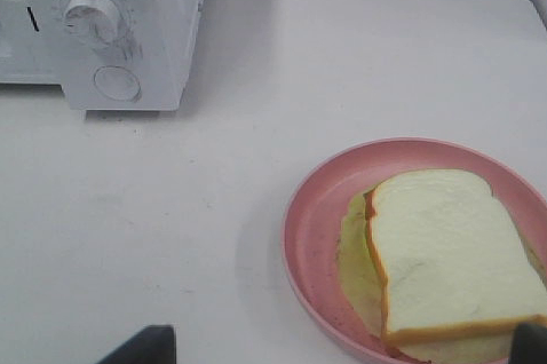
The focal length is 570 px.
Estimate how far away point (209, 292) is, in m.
0.41
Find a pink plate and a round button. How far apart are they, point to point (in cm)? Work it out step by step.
Pink plate: at (317, 207), depth: about 45.0 cm
Round button: at (117, 81), depth: about 48.0 cm
Offset across the image: about 19.8 cm
Depth offset = 48.0 - 45.0 = 3.0 cm
Total distance = sqrt(offset across the image^2 + depth offset^2) = sqrt(19.8^2 + 3.0^2) = 20.0 cm
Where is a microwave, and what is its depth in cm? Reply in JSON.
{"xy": [106, 32], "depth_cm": 42.6}
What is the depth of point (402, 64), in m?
0.60
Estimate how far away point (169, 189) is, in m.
0.47
